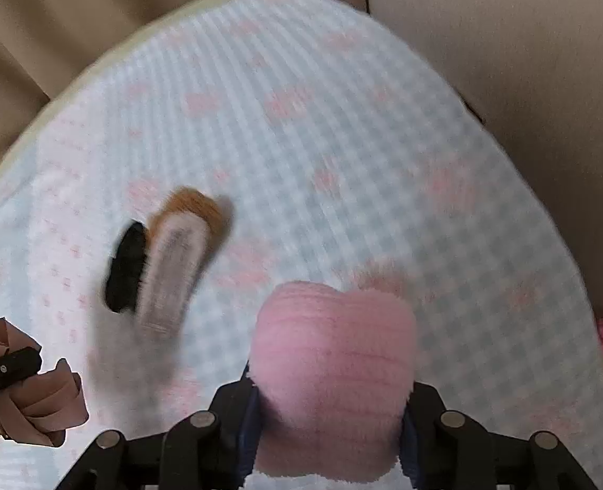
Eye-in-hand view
The estimated depth of the spot at pixel 438,7 from the camera is 371 millimeters.
Out of the spot at pixel 557,338 and the fluffy pink cloth at 334,364, closest to the camera is the fluffy pink cloth at 334,364.
The camera is separated from the spot at pixel 319,324 by 92 millimeters.
The z-distance from the camera to the spot at pixel 252,455 is 73 millimeters.
Between the spot at pixel 371,173 and the spot at pixel 460,214, the one more in the foreground is the spot at pixel 460,214.
The distance between the lens and the spot at pixel 157,291 is 233 millimeters.
